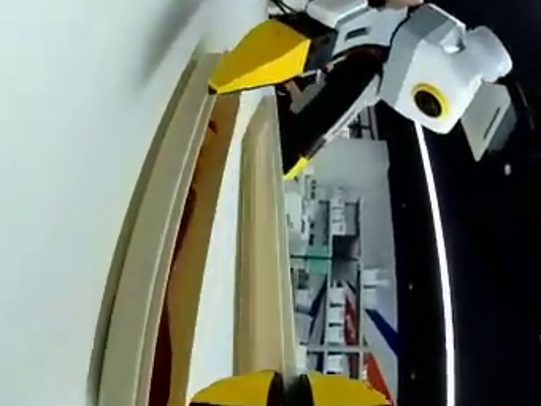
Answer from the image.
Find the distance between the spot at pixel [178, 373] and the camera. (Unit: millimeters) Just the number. 146
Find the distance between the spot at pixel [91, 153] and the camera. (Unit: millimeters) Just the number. 109
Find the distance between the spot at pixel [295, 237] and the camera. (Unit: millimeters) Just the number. 4229
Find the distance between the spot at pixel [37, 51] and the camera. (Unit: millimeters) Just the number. 73
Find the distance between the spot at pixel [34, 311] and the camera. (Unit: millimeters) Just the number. 78
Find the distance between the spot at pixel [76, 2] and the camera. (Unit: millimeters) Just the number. 84
